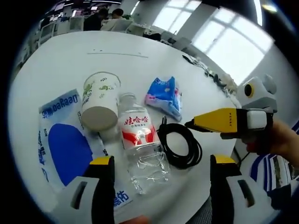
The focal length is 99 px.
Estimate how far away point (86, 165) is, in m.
0.098
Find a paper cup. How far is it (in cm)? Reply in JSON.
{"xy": [99, 100], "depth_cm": 10.6}
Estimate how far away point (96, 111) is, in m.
0.104
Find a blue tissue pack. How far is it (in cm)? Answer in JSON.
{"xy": [165, 94], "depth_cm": 26.9}
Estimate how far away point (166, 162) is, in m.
0.169
